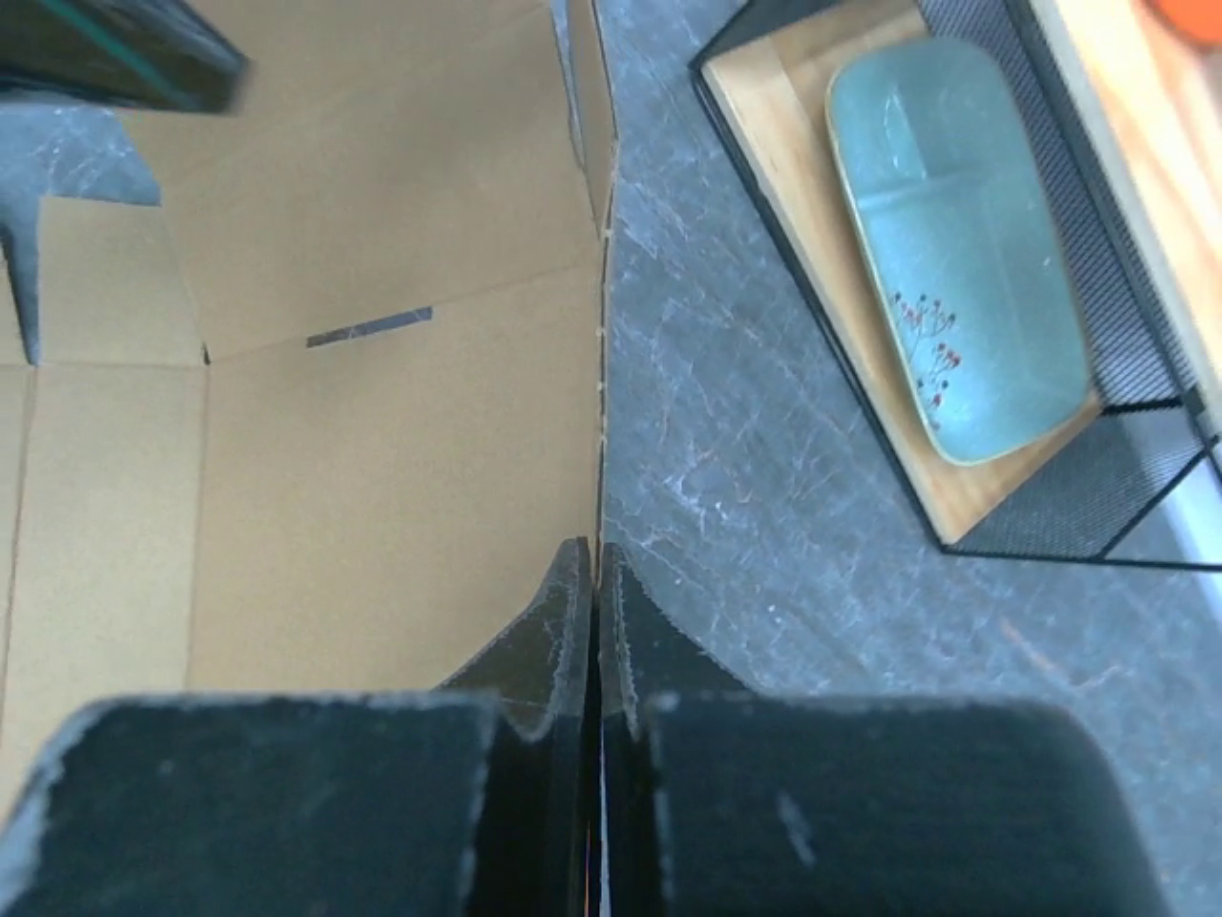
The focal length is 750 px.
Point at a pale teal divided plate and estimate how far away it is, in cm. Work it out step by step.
Position in the image: (944, 191)
Edges: (897, 46), (1024, 444)
Span in pixels = sqrt((1024 - 897)**2 + (444 - 46)**2) = 418 px
Real span ~ 21.8 cm
Depth = focal length * real span / span in pixels = 750 * 21.8 / 418 = 39.1 cm
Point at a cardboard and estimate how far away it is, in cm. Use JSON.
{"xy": [325, 507], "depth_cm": 23.5}
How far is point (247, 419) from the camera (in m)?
0.266
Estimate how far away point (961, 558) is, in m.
0.430
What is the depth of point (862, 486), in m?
0.406
